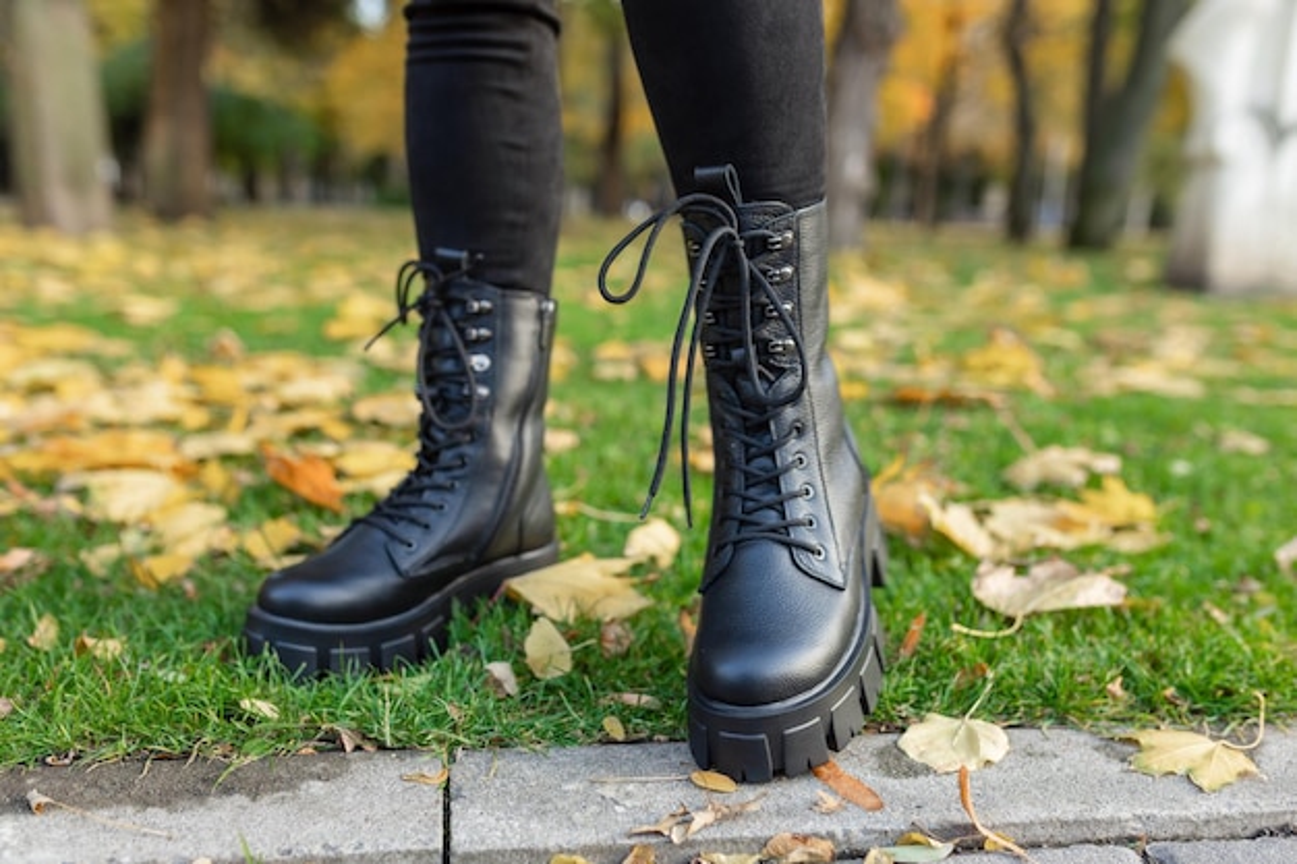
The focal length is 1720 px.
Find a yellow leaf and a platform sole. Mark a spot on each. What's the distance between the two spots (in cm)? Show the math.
Yellow leaf: pixel (581, 589), depth: about 97.1 cm
Platform sole: pixel (380, 632), depth: about 90.3 cm
Gap across the image: about 10.5 cm
Depth gap = 97.1 - 90.3 = 6.8 cm
Total distance = sqrt(gap across the image^2 + depth gap^2) = sqrt(10.5^2 + 6.8^2) = 12.5 cm
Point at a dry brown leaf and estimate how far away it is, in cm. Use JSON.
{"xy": [1045, 589], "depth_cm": 97.2}
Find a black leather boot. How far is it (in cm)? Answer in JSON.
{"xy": [775, 496], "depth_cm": 86.1}
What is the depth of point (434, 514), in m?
0.934
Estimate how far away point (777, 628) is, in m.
0.826
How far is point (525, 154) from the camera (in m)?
0.953
